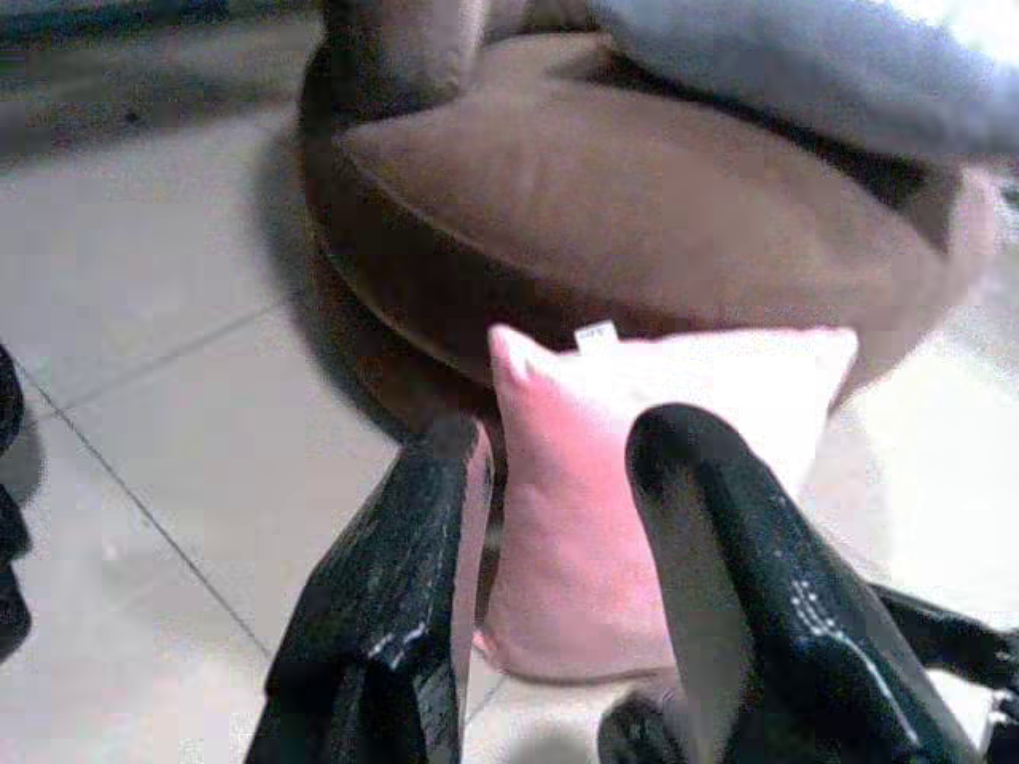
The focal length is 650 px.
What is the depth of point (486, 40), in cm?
75.6
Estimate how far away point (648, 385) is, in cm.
47.0
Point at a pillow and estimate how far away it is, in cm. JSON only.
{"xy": [575, 613], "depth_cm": 53.3}
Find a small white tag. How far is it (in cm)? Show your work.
Pixel: (599, 335)
Opposite edges: (576, 343), (616, 330)
Size in pixels = √((616 − 576)² + (343 − 330)²) = 42 px
Physical size ≈ 3.3 cm
Depth = focal length × physical size ÷ size in pixels = 650 × 3.3 ÷ 42 = 51.1 cm
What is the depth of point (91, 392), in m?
0.778
